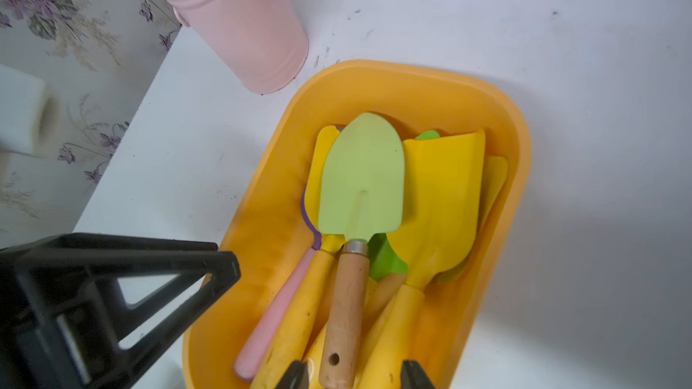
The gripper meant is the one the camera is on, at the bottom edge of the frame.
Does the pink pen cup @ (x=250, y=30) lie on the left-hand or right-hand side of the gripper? Left
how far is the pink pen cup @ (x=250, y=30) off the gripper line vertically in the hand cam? Up: 13.5cm
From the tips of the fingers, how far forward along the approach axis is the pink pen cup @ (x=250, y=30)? 23.1cm
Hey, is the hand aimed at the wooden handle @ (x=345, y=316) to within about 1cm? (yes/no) No
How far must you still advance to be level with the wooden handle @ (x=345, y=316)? 6.2cm
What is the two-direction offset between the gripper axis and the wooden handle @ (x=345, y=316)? Left: 0.2cm, then down: 3.3cm
